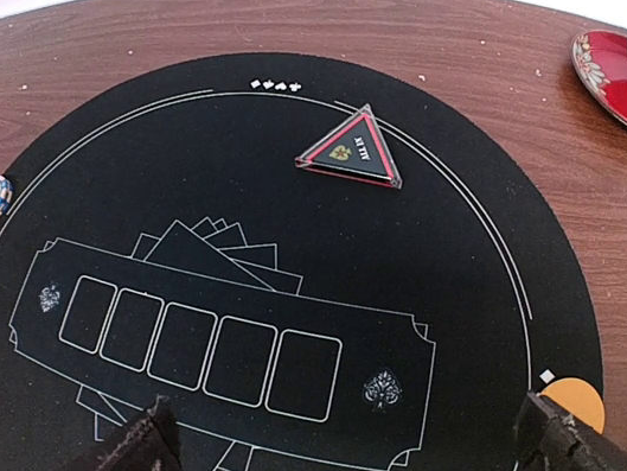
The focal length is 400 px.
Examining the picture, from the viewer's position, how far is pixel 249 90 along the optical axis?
0.980 feet

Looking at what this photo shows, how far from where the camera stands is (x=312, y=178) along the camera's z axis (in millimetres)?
258

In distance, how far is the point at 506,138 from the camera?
26.6 centimetres

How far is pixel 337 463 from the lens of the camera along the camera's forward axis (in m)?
0.183

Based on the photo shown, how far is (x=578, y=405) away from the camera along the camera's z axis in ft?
0.578

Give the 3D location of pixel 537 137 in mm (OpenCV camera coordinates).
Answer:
(169, -73, 266)

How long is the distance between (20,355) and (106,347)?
7.4cm

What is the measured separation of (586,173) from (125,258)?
12.98 inches

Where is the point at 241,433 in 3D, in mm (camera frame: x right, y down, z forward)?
(-39, 104, 193)

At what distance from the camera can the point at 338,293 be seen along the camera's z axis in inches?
8.79

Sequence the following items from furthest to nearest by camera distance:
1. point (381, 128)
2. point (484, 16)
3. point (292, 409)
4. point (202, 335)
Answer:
point (484, 16), point (381, 128), point (202, 335), point (292, 409)

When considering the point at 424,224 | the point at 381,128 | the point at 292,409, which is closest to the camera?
the point at 292,409

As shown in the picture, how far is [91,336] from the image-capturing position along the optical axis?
0.220 m

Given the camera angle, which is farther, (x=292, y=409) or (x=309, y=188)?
(x=309, y=188)

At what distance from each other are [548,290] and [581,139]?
0.140 metres

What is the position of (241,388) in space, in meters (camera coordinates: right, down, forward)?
(-0.039, 0.082, 0.203)

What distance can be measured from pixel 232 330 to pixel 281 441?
6.6 cm

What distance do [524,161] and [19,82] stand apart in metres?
0.510

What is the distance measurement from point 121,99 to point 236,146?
0.431ft

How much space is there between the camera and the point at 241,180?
0.261m

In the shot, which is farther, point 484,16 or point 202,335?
point 484,16

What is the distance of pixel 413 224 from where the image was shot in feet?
0.783
